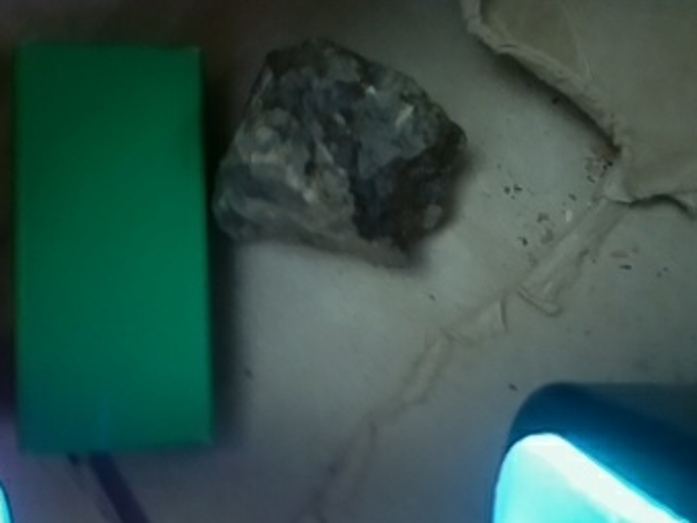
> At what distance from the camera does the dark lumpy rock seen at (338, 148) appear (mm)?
90 mm
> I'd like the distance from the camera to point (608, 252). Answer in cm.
10.8 cm
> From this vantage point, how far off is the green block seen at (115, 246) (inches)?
3.7 in
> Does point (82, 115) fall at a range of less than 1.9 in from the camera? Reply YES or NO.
NO
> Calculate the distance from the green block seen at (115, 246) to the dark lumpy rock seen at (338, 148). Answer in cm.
3.5 cm
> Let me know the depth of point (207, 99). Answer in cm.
11.0 cm
